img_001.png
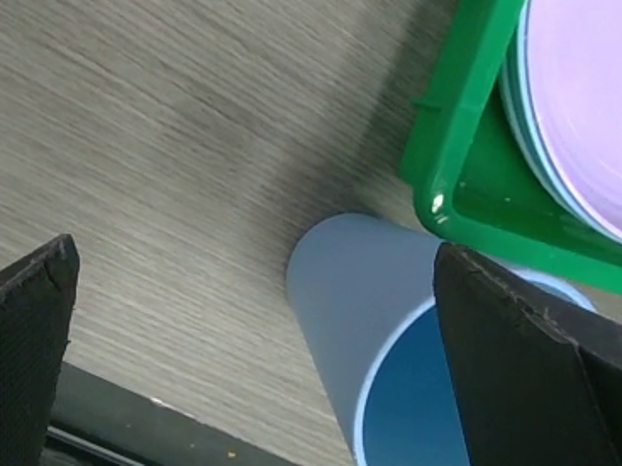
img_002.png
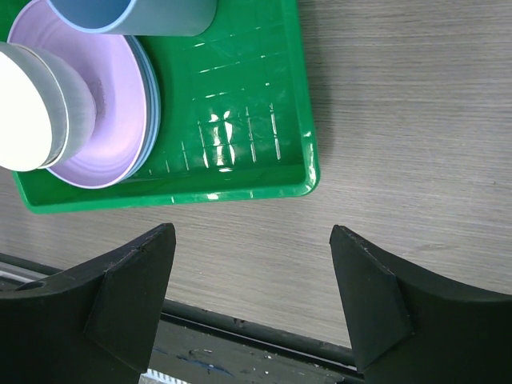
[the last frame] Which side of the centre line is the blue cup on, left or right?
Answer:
left
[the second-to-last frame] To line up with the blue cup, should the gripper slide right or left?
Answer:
right
